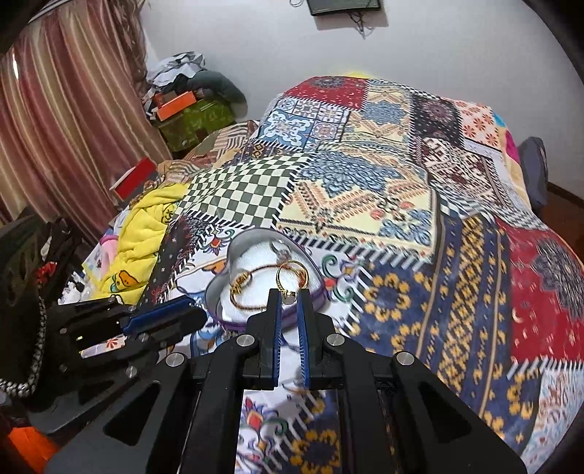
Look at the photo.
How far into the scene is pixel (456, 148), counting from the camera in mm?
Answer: 384
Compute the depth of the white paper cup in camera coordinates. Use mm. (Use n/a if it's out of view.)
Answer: n/a
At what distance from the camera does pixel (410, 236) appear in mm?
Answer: 183
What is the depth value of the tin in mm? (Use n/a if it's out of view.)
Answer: 191
